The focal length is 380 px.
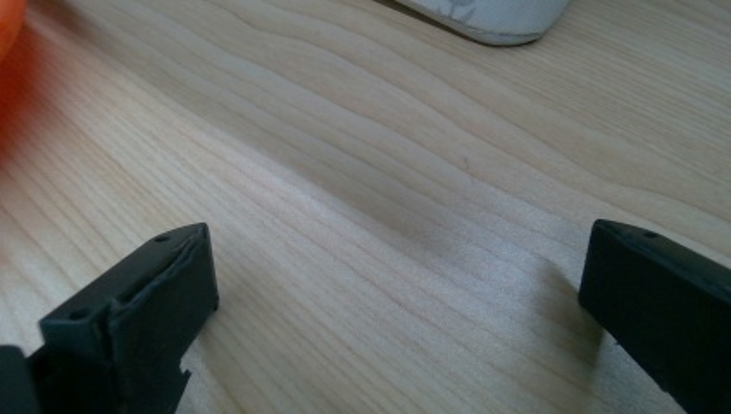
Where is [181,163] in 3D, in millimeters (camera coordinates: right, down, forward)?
(-56, -13, 114)

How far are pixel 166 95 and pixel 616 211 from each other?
147 millimetres

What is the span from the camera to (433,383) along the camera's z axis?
0.088m

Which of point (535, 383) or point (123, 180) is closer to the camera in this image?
point (535, 383)

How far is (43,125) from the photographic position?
12.1 centimetres

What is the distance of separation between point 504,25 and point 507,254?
80 millimetres

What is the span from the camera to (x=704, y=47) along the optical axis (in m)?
0.137

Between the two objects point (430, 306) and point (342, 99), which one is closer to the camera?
point (430, 306)

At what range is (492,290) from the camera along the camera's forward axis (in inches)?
3.82

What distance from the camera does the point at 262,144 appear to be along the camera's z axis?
4.63 inches

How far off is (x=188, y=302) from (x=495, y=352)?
0.230 feet

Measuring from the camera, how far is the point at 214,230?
0.104 meters

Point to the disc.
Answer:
(7, 30)

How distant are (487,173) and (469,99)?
0.029 meters

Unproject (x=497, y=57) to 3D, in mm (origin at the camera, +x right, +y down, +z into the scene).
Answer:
(48, -54, 135)

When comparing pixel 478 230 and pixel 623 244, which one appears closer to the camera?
pixel 623 244

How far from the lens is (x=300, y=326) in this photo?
0.093m

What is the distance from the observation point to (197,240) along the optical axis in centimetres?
7.5
